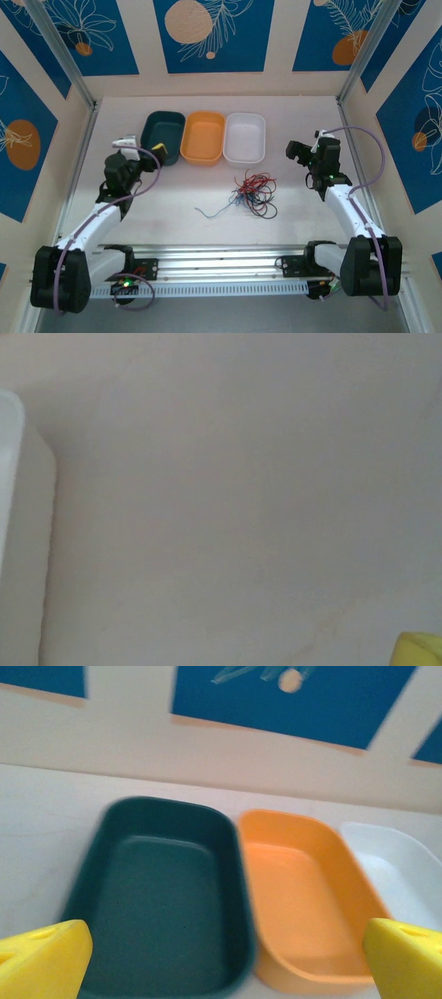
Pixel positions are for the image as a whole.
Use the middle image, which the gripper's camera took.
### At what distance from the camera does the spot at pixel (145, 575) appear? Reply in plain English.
The spot at pixel (145, 575) sits 0.271 metres from the camera.

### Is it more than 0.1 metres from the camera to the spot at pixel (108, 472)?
yep

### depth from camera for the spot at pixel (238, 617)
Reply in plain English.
The estimated depth of the spot at pixel (238, 617) from the camera is 0.246 metres.

